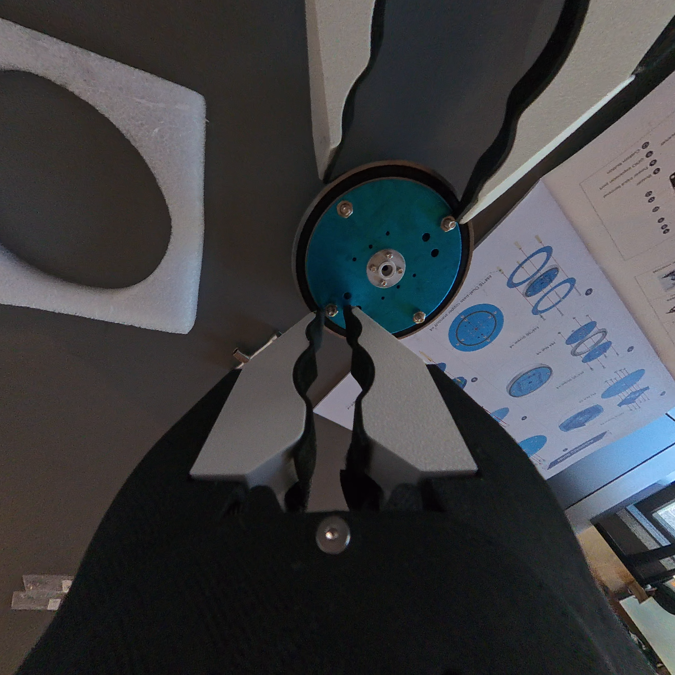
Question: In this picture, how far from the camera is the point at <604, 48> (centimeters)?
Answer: Around 7.3 cm.

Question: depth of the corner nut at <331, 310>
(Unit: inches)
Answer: Around 6.0 in.

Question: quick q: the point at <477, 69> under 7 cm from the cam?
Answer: No.

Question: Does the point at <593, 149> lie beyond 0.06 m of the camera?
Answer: Yes.

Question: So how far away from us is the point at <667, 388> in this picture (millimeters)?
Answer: Around 260 mm.

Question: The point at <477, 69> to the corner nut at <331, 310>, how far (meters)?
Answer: Around 0.129 m.

